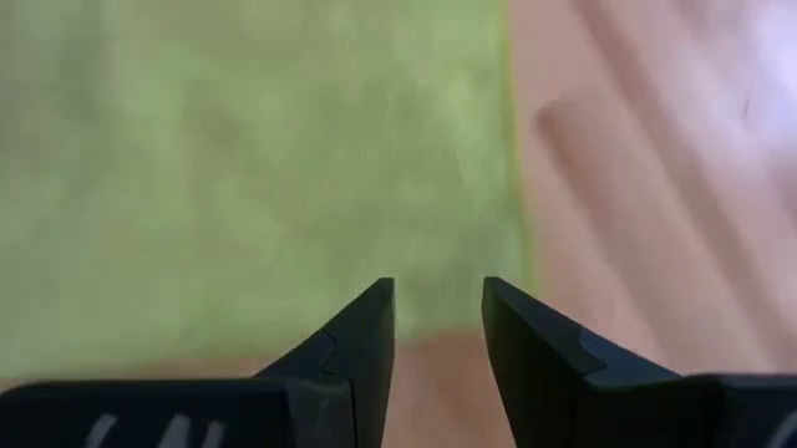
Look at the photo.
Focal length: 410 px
(1) Should you shift left or right to be lined up with the green towel located at <258, 153>?
Solution: Left, as far as I can tell.
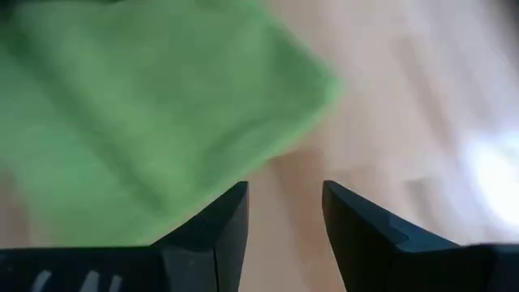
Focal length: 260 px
(2) Should you shift left or right to be lined up with the green towel located at <163, 90>?
Solution: Left, as far as I can tell.
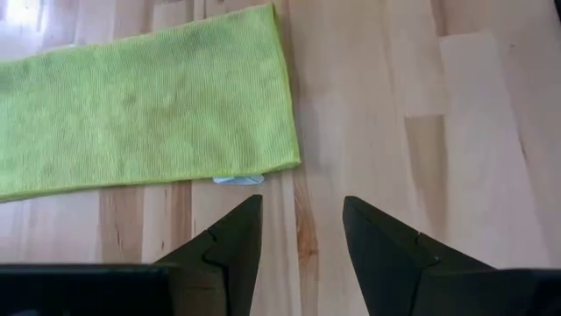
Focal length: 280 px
(3) Should you shift left or right to be lined up with the green towel located at <160, 106>?
Solution: Left, as far as I can tell.
